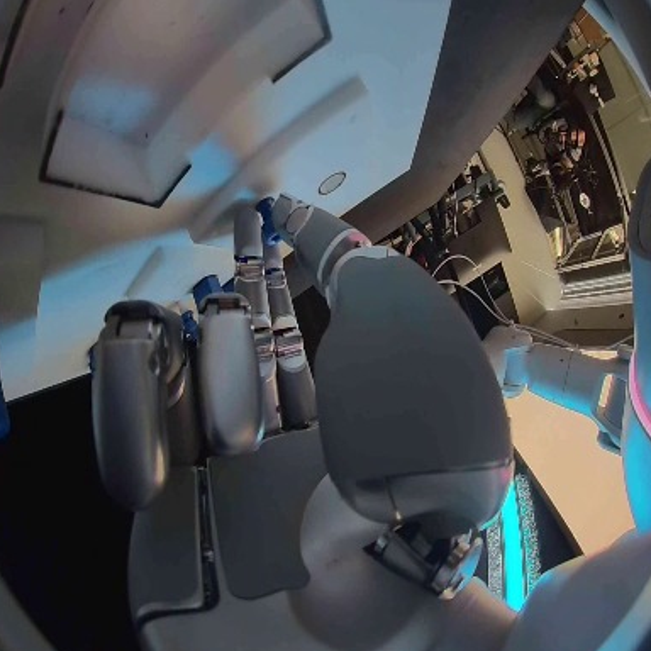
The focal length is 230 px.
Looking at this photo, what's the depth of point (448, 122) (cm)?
16.2 centimetres.

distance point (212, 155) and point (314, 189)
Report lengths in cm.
7.8 centimetres.

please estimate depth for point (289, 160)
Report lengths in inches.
3.9 inches.

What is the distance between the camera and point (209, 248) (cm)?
13.6 centimetres.

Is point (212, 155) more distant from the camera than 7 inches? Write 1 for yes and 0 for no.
0

